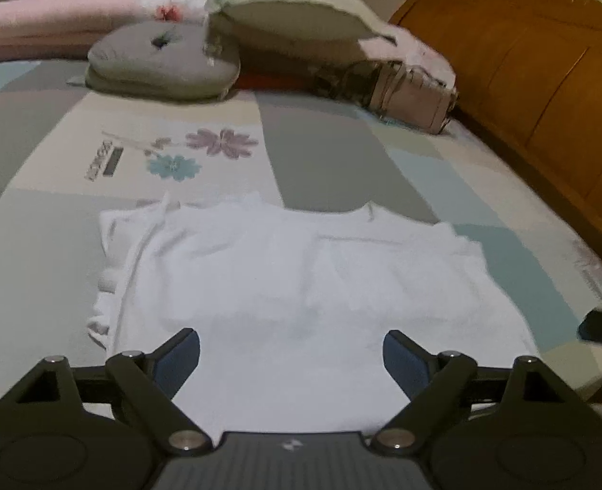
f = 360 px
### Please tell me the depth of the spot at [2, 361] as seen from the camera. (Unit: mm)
176 mm.

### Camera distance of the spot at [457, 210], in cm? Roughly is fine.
54 cm.

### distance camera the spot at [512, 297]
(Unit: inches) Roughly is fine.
16 in.

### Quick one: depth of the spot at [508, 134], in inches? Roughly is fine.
36 in.

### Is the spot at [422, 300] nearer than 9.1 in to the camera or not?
No.

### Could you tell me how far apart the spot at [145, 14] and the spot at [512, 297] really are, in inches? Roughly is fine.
36 in.

